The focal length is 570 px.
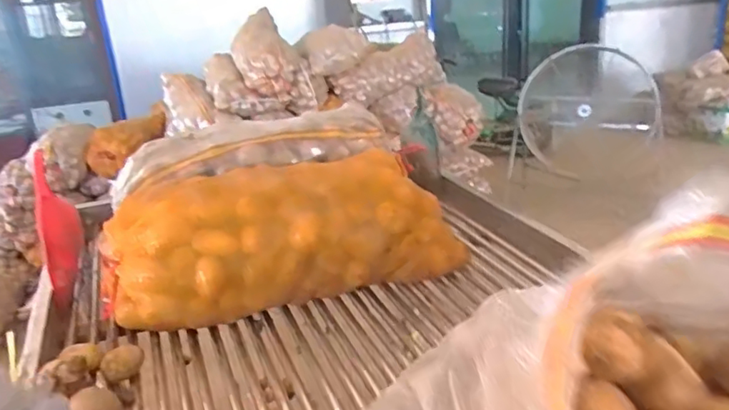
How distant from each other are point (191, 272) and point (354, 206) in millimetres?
320

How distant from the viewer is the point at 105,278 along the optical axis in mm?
1064

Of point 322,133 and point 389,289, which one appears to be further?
point 322,133

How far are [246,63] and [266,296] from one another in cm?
197.5

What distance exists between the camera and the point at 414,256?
1.15m

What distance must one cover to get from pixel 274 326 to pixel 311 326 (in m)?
0.07

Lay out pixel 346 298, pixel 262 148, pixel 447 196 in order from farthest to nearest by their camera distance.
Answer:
1. pixel 447 196
2. pixel 262 148
3. pixel 346 298

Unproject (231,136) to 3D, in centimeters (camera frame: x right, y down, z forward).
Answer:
(-32.2, -16.5, 138.1)

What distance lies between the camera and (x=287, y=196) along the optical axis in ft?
3.43

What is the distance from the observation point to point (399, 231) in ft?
3.70

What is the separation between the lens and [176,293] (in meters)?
0.99

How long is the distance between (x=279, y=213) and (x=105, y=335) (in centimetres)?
44.5

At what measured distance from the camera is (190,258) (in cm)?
98.6

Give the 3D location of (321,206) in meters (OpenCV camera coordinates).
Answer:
(-0.080, 0.002, 1.069)

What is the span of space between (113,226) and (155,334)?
0.22 metres

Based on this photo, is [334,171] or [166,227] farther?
[334,171]

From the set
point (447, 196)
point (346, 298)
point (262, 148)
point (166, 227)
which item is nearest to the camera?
point (166, 227)

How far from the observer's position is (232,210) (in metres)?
1.01

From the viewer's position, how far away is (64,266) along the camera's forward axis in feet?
3.70

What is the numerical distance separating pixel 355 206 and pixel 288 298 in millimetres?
216

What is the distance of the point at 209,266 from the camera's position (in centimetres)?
102.0

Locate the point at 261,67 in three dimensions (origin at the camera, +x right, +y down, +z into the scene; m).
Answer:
(-0.510, -0.684, 2.841)

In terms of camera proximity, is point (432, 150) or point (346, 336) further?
point (432, 150)
